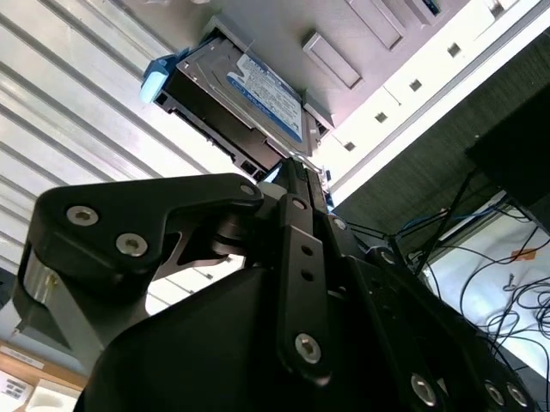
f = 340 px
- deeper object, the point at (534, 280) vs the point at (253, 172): The point at (534, 280).
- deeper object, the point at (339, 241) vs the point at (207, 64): The point at (207, 64).
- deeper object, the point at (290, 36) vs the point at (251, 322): The point at (290, 36).
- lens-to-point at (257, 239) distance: 11.2 cm.
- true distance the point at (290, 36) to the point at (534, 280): 152.2 cm.
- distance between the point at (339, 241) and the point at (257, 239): 2.7 cm.
